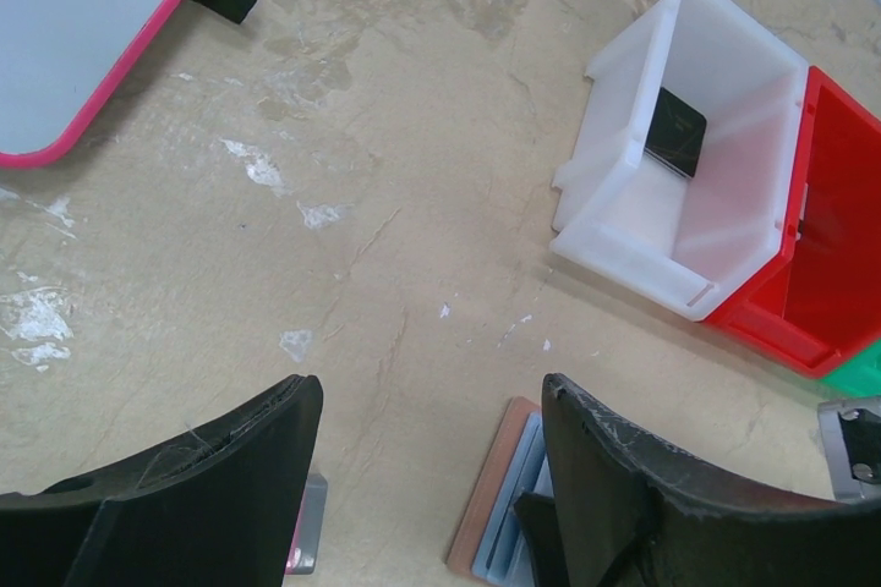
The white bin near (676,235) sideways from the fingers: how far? It comes to 16.8 centimetres to the right.
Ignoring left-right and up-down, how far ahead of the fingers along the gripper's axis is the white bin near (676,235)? Something like 21.0 centimetres.
